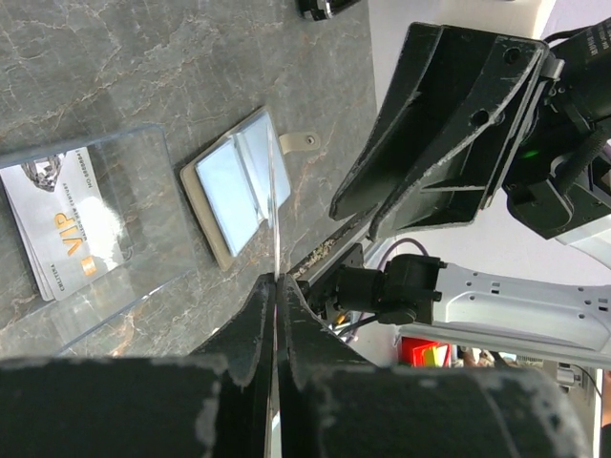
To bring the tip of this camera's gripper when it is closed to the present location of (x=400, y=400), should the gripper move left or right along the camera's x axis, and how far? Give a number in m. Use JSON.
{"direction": "right", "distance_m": 0.018}

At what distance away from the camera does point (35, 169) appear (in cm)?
23.0

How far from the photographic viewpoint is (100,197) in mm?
271

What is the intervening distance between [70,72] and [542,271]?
80.1 centimetres

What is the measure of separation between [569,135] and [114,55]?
32.3 cm

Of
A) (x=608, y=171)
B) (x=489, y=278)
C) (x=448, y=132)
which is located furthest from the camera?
(x=489, y=278)

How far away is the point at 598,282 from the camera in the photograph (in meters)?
0.742

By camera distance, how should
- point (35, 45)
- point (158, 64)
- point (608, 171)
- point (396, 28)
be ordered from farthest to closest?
point (396, 28) → point (608, 171) → point (158, 64) → point (35, 45)

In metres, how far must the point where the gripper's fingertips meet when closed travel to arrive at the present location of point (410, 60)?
0.160

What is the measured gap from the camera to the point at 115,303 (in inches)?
11.28

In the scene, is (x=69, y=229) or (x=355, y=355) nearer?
(x=355, y=355)

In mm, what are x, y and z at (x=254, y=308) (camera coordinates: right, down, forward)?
(-13, 21, 106)

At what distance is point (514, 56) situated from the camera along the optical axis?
0.688ft

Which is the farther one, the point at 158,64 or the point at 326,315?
the point at 326,315

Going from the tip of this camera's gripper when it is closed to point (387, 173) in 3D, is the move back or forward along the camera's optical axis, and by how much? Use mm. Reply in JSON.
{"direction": "forward", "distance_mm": 91}

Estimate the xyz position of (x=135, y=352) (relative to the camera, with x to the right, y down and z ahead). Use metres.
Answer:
(-0.129, 0.094, 0.304)

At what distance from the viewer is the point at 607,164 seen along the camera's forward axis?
0.341m

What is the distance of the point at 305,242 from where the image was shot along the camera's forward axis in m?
0.536

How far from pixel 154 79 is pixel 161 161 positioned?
6.3 centimetres

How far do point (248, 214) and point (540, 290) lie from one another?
343mm

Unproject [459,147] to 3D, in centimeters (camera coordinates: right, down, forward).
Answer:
(7.5, -4.0, 20.8)

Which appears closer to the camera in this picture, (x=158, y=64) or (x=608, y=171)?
(x=158, y=64)

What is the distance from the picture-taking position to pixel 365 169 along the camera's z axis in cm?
22.8

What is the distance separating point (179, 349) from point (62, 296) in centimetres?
12.2

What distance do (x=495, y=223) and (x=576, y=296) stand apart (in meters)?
0.332

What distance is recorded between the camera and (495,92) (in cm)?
20.8

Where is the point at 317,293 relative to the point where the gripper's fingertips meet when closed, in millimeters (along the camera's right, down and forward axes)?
(26, 68, 409)
